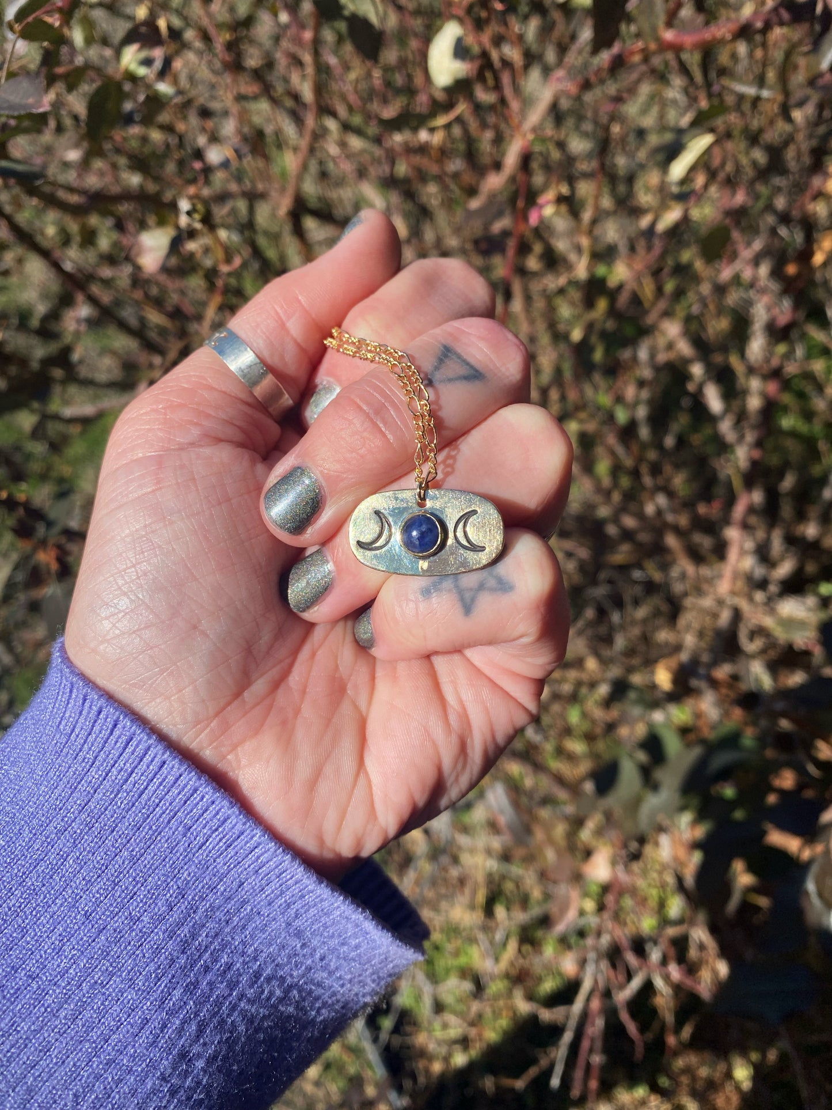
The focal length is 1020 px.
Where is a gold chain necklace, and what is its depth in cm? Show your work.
Pixel: (433, 512)
Endpoints: (371, 341), (444, 572)
Size in the image = √((444 - 371)² + (572 - 341)²) = 242 px
Physical size ≈ 3.9 cm
Depth = focal length × physical size / size in the image = 1020 × 3.9 / 242 = 16.4 cm
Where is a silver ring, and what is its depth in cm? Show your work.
Pixel: (251, 372)
Endpoints: (215, 332), (287, 412)
Size in the image = √((287 - 215)² + (412 - 332)²) = 108 px
Physical size ≈ 1.9 cm
Depth = focal length × physical size / size in the image = 1020 × 1.9 / 108 = 17.9 cm
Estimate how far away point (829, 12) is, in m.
0.154
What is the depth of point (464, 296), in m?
0.190
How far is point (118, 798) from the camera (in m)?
0.162
